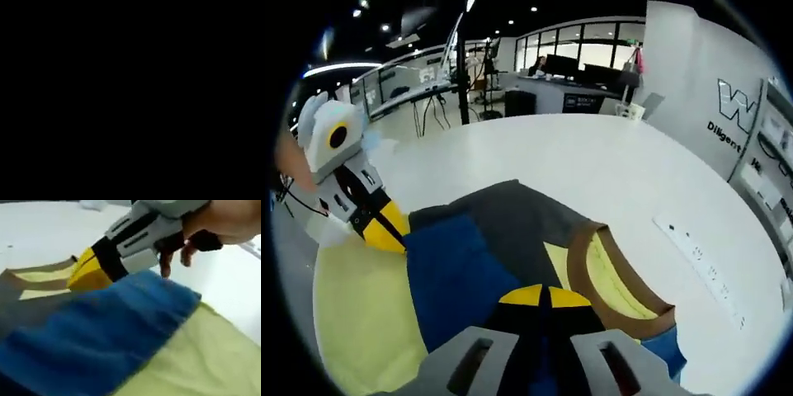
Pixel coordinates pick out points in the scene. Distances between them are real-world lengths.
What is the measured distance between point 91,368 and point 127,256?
100 millimetres

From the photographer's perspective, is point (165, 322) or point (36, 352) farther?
point (165, 322)

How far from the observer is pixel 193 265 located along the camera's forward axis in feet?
1.751

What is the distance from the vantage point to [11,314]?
0.175m

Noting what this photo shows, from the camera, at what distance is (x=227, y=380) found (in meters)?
0.203

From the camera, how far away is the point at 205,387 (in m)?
0.184

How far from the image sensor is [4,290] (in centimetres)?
20.5

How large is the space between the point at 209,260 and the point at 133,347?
0.569 metres

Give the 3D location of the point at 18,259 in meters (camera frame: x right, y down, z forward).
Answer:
(-0.174, -0.065, 0.291)

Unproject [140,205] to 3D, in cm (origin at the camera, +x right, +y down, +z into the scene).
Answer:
(1.7, -10.4, 22.0)

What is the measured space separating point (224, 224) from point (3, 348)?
231 mm

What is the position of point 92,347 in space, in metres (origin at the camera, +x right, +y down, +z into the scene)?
(-0.032, 0.043, 0.174)

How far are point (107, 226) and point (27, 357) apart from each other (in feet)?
1.895

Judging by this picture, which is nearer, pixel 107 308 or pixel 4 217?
pixel 107 308

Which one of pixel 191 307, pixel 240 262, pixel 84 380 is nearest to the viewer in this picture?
pixel 84 380

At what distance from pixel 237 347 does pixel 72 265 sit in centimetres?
27.7

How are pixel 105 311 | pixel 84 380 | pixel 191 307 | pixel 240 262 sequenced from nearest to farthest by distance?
pixel 84 380, pixel 105 311, pixel 191 307, pixel 240 262

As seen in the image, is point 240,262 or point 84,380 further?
point 240,262

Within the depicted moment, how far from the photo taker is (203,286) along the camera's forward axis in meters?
0.423

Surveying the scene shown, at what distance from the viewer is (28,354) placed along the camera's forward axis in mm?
140

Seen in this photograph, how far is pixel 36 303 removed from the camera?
0.204 metres

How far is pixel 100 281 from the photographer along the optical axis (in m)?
0.200

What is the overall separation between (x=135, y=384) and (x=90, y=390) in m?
0.042
